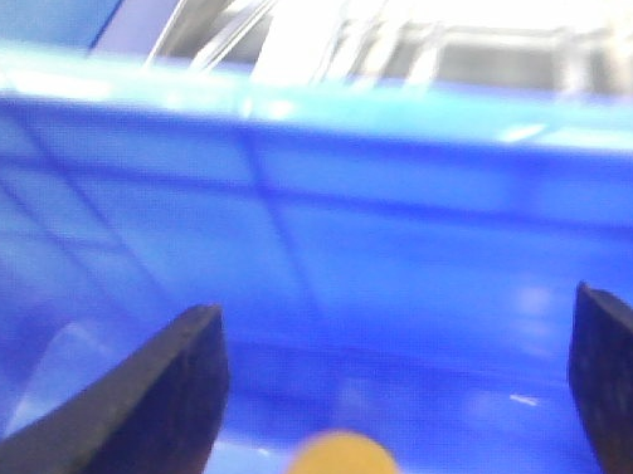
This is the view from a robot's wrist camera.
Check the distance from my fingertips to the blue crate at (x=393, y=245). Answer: 8.4 cm.
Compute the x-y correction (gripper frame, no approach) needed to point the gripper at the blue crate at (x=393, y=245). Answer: Left 0.1 cm, down 2.1 cm.
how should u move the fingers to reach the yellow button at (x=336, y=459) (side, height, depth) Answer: Left 1.8 cm, down 7.6 cm, forward 4.8 cm.
